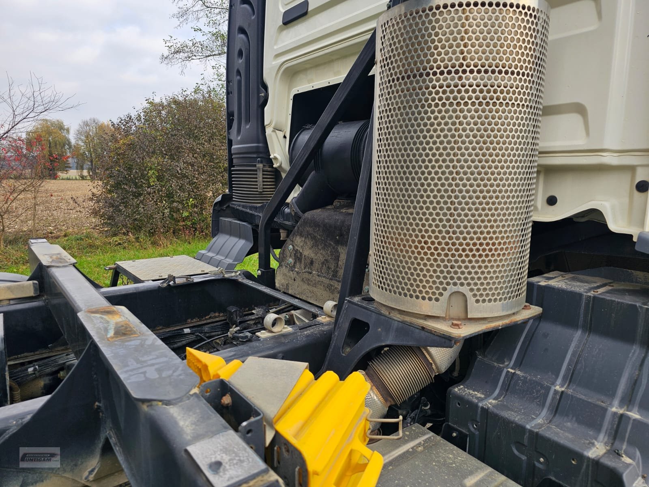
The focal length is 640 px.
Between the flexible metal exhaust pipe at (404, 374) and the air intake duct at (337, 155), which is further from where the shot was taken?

The air intake duct.

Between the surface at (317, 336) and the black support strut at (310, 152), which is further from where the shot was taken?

The black support strut at (310, 152).

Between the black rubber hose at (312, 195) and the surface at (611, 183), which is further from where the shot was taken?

The black rubber hose at (312, 195).

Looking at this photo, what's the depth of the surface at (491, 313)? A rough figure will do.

The surface at (491, 313) sits about 165 centimetres away.

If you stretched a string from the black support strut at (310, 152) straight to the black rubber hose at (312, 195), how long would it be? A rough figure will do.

About 30 centimetres.

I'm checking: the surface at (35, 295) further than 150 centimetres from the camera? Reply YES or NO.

YES.

